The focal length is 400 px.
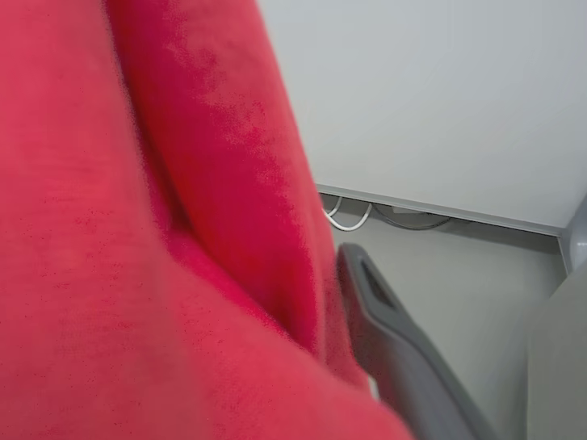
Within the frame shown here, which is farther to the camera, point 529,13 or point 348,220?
point 348,220

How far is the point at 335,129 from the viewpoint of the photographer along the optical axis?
68.3 cm

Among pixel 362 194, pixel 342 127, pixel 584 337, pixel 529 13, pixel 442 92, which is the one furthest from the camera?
pixel 362 194

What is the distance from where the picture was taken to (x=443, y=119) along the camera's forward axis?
24.33 inches

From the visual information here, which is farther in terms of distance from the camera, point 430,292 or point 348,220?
point 348,220

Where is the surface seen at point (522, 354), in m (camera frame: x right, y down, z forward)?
(0.340, 0.200, 0.600)

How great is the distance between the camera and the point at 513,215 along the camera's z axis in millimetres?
695

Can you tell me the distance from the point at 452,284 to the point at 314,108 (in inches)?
15.08

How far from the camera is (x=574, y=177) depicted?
2.026ft

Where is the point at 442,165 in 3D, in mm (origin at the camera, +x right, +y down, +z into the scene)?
(243, -90, 668)

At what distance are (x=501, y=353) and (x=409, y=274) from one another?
0.186 metres

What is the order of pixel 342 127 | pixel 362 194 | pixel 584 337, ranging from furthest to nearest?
pixel 362 194 > pixel 342 127 > pixel 584 337

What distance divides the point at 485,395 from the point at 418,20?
0.516 meters

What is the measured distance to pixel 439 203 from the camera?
2.367 ft

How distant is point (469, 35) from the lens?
533mm

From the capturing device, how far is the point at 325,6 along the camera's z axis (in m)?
0.558

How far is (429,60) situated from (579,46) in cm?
17.5

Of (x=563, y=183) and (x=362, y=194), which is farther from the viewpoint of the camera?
(x=362, y=194)

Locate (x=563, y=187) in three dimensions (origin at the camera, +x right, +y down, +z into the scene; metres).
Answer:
(0.417, -0.050, 0.635)

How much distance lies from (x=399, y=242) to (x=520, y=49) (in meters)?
0.369

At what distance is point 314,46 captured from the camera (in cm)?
59.9

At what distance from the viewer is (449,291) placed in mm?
687

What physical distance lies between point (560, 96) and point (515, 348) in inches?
14.37
